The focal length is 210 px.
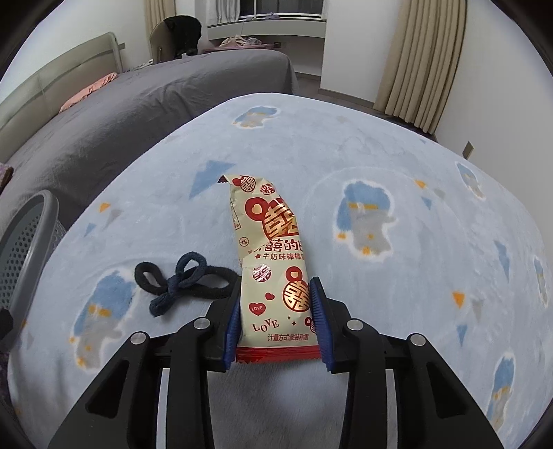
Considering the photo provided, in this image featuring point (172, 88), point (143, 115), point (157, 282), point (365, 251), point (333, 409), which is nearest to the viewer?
point (333, 409)

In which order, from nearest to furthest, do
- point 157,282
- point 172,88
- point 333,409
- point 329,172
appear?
1. point 333,409
2. point 157,282
3. point 329,172
4. point 172,88

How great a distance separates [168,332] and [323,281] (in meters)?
0.10

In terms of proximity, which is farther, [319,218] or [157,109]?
[157,109]

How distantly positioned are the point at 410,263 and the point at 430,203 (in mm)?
90

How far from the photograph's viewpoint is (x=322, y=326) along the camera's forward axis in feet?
0.26

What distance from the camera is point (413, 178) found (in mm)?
204

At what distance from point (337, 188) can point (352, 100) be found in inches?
72.15

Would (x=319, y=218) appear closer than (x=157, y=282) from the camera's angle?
No

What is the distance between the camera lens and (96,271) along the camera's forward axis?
12.6 centimetres

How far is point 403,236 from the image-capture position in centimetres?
15.3

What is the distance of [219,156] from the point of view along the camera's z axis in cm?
21.3

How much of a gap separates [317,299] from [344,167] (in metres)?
0.16

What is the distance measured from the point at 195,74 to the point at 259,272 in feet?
2.22

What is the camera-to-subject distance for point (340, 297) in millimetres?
124

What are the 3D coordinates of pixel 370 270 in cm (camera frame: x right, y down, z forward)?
(6.5, 3.1, 13.5)

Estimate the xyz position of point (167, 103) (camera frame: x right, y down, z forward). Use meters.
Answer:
(-0.292, -0.332, 0.453)

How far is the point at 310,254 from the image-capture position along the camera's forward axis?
0.14 metres

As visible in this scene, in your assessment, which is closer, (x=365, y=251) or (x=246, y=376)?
(x=246, y=376)

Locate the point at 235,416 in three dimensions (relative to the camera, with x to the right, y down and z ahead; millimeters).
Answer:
(-23, 103, 78)

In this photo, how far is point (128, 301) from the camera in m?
0.12

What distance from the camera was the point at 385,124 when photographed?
0.29 metres
